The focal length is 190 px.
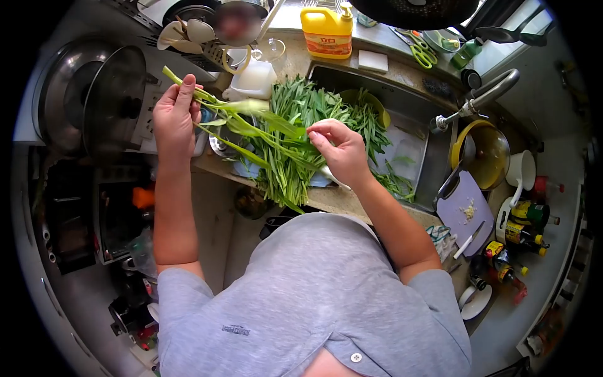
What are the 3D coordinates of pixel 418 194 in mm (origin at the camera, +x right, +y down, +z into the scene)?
(484, 39, 723)

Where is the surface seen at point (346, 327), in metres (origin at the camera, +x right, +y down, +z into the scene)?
(0.044, 0.154, 0.166)

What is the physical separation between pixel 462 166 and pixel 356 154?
500 mm

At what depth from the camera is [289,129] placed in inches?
11.00

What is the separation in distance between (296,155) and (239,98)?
1.314ft

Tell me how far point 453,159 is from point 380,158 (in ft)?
1.041

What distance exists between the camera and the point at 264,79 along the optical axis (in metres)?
0.507

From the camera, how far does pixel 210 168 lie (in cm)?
62.8

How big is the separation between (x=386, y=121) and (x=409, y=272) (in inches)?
21.84

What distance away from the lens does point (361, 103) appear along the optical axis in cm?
68.9

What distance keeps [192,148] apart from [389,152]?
28.81 inches

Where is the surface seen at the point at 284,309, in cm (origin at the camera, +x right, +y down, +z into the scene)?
(-2.5, 14.7, 19.5)

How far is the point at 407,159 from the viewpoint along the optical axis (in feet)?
2.386

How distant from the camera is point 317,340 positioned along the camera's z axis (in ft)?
0.498

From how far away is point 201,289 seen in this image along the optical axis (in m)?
0.257

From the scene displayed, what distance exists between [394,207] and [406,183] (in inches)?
20.67

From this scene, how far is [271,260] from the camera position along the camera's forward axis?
0.950 ft

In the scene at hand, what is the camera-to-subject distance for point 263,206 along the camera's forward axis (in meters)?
1.217
